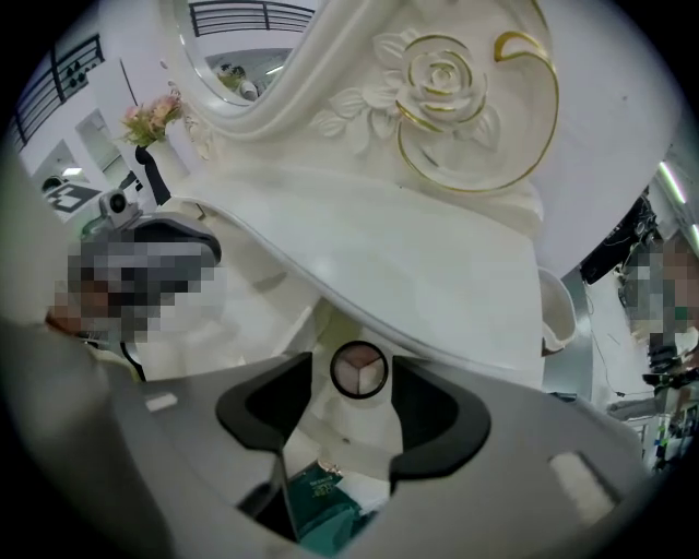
Measured from the camera, the closer of pixel [347, 332] and pixel [422, 363] is pixel [422, 363].
The direct distance between pixel [422, 363] and pixel [315, 175] works out to 22 centimeters.
The estimated depth of pixel [246, 297] from the camera is 20 centimeters.
